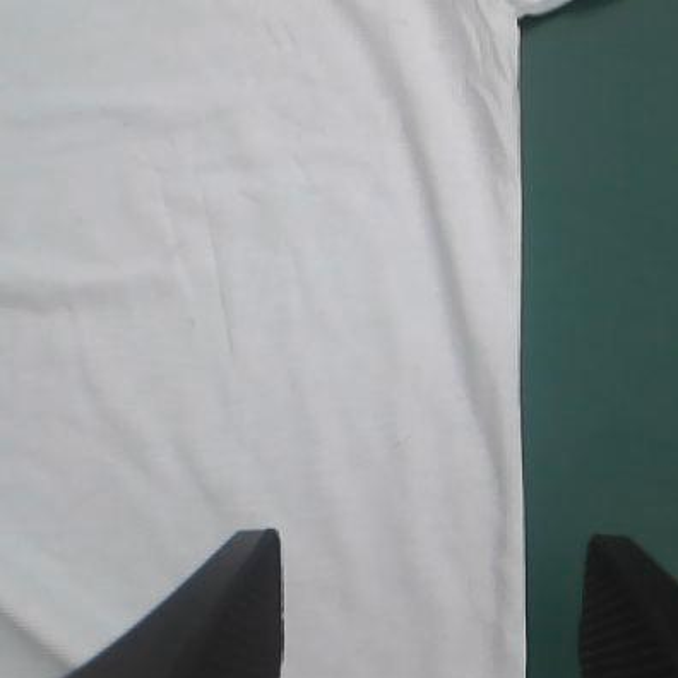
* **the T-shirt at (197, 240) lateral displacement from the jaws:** left by 11 cm
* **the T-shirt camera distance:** 39 cm
